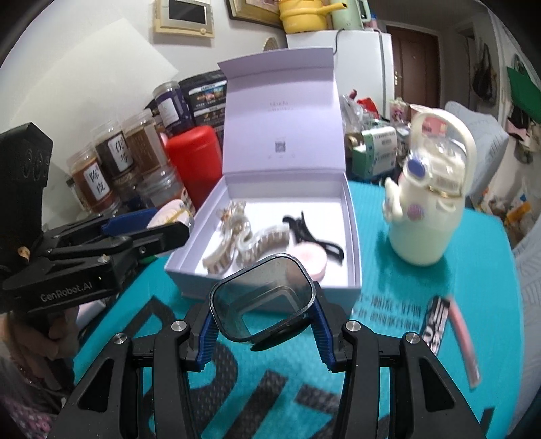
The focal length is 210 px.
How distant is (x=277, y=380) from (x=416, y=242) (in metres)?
0.220

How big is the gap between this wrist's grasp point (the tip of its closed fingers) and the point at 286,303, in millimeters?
95

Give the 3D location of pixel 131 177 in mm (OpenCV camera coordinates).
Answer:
(-239, -93, 303)

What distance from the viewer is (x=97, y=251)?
84 mm

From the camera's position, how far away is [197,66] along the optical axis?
1.531ft

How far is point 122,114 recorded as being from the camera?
0.288 metres

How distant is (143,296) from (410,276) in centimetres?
38.2

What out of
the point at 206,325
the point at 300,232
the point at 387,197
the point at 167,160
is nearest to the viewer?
the point at 206,325

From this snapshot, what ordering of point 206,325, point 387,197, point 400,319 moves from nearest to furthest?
point 206,325 < point 400,319 < point 387,197

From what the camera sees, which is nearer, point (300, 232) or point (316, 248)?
point (316, 248)

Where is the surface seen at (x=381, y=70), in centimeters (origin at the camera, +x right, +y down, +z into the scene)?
(51.8, -72.0, 61.4)

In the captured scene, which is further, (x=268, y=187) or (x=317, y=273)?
(x=268, y=187)

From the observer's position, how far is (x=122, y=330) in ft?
0.733

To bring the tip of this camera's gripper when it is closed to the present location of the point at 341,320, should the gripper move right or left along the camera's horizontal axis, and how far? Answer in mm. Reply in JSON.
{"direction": "right", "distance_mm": 31}

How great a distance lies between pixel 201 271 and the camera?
286mm

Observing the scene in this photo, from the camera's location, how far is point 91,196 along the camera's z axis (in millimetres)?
258

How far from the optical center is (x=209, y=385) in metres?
0.169

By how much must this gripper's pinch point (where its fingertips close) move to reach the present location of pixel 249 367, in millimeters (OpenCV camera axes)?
(-19, 105, 52)

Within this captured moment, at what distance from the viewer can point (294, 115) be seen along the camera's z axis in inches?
12.93

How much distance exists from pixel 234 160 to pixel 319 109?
18.1cm

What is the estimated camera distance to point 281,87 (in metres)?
0.328

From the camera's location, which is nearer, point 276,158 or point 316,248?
point 316,248

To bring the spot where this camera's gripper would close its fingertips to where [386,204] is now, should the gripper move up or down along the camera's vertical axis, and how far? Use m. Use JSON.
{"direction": "up", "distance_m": 0.069}

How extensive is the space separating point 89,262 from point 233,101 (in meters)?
0.393

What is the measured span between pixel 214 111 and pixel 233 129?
83 millimetres

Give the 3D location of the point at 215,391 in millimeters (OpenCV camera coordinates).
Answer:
(-53, 167, 163)

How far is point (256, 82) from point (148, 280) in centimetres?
41.7
